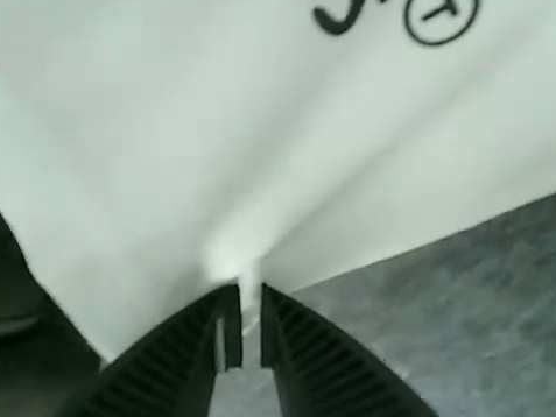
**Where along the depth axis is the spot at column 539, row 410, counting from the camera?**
around 183 millimetres

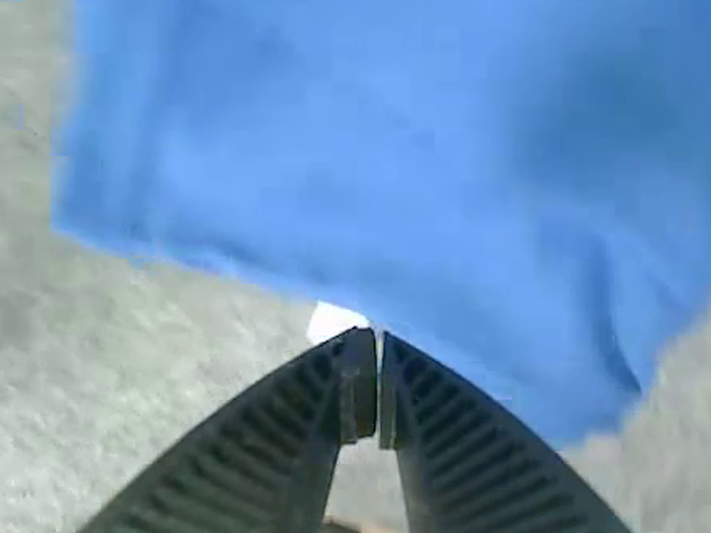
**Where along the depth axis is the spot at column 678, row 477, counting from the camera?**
around 252 millimetres

